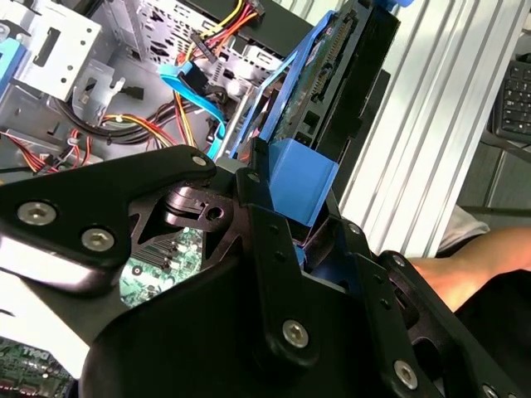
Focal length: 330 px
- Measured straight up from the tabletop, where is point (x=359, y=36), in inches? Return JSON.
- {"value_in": 11.5}
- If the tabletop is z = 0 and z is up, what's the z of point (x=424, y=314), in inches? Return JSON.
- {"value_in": 13.1}
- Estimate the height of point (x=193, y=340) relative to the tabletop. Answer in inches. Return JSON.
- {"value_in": 14.0}
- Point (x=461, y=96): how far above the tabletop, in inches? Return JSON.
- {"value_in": 0.0}
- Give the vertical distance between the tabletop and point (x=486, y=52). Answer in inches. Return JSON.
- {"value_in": 0.0}
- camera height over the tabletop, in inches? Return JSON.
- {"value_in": 16.5}
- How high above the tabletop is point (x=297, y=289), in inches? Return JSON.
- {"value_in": 13.7}
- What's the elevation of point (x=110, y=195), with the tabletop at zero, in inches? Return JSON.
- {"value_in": 13.1}
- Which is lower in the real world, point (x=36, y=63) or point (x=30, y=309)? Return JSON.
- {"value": "point (x=36, y=63)"}
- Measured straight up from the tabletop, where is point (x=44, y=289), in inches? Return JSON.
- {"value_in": 13.6}
